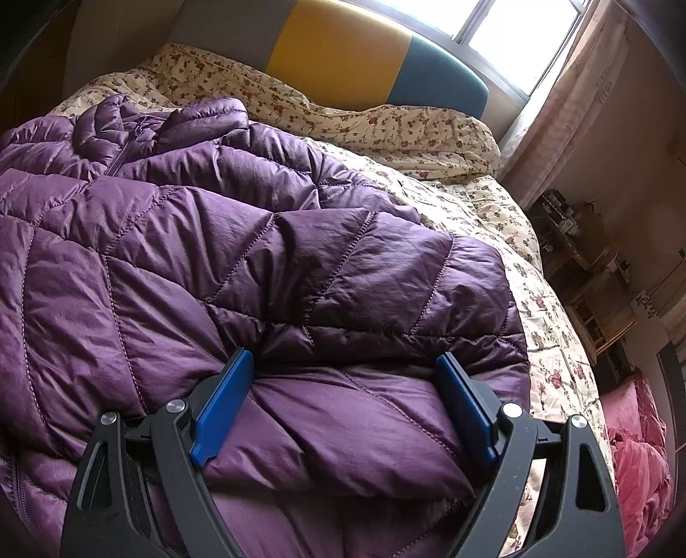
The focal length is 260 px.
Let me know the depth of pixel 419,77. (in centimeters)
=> Estimated at 62.1 cm.
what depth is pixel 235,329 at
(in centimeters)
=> Looks like 10.6 cm.
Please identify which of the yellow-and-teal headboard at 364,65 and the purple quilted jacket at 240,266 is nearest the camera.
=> The purple quilted jacket is the nearer one.
